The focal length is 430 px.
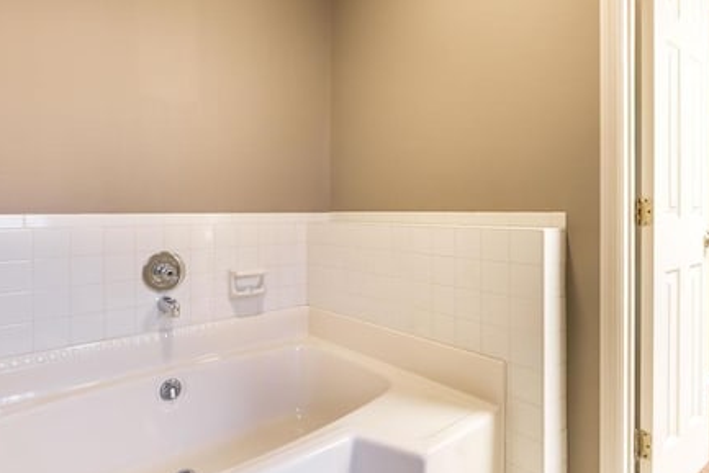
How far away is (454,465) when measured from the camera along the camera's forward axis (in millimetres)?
1286

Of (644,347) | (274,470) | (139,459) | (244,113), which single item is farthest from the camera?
(244,113)

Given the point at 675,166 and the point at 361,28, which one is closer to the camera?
the point at 675,166

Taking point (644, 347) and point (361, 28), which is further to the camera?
point (361, 28)

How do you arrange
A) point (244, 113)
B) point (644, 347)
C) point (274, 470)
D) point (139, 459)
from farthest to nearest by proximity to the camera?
point (244, 113)
point (139, 459)
point (644, 347)
point (274, 470)

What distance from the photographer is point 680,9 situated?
4.85ft

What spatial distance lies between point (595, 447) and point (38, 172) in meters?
2.14

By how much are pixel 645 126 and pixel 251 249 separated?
5.52 ft

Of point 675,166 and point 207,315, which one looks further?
point 207,315

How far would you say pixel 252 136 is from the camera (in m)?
2.12

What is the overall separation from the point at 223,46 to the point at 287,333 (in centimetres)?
145

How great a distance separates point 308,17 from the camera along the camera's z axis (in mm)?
2286

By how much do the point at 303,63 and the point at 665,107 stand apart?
5.54 feet

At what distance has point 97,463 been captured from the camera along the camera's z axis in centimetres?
160

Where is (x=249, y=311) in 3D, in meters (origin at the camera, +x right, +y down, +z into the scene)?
(-0.51, 0.35, 2.11)

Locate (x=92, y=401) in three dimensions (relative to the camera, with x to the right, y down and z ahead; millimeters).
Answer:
(-944, 587, 1613)

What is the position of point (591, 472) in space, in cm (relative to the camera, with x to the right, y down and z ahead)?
(76, 75, 143)

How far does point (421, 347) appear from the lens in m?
1.71

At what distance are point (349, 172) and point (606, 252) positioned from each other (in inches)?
52.5

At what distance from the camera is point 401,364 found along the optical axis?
5.89ft

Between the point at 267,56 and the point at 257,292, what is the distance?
3.92 feet

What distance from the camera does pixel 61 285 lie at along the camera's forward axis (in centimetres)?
162

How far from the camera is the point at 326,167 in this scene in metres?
2.43
